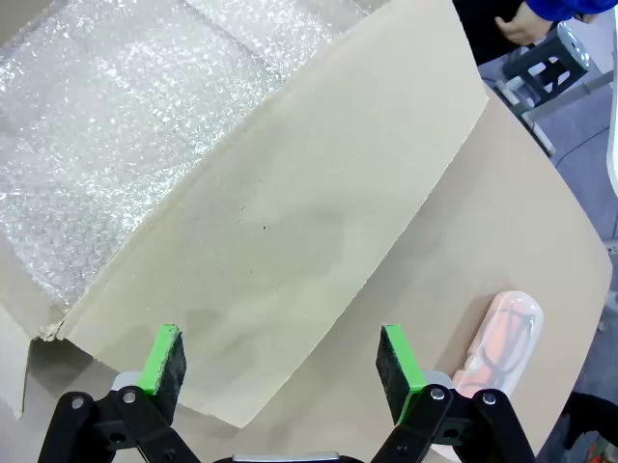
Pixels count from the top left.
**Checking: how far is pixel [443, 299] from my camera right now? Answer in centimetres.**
27.6 centimetres

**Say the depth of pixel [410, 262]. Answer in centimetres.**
27.2 centimetres

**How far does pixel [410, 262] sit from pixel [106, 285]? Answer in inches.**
8.6 inches

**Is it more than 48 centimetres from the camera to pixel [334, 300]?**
no

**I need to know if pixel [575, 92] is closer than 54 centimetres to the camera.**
no

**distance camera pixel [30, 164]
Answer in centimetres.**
19.6 centimetres

